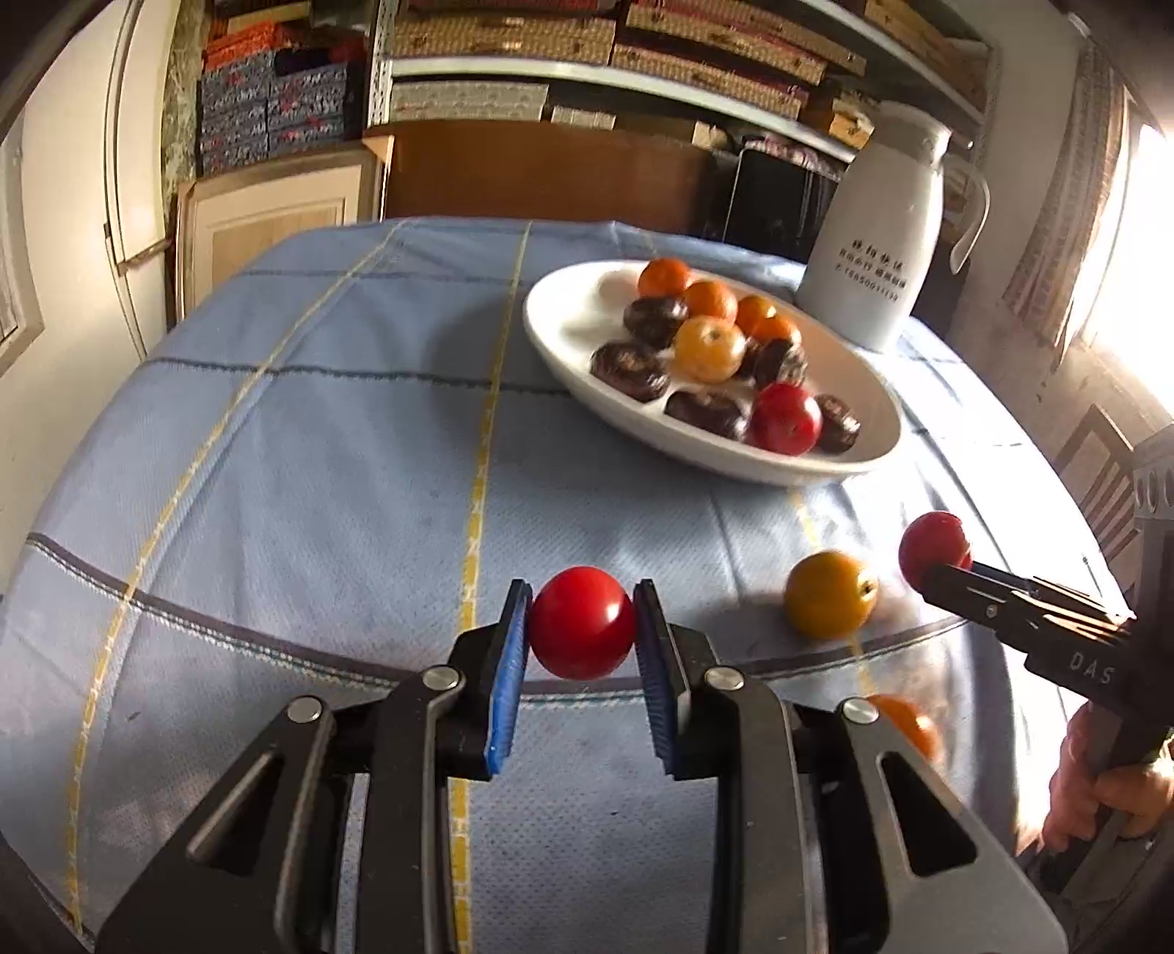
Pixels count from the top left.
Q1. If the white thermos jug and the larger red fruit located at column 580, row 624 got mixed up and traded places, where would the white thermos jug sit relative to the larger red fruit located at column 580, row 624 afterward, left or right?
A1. Left.

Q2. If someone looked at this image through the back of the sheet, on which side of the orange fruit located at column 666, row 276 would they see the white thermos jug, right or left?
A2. Left.

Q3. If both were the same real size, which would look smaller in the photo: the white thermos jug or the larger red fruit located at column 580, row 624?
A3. The white thermos jug.

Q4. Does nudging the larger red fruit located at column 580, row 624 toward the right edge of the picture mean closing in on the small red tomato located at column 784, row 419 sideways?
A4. Yes.

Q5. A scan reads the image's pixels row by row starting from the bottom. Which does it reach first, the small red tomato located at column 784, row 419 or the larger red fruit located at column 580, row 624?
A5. The larger red fruit.

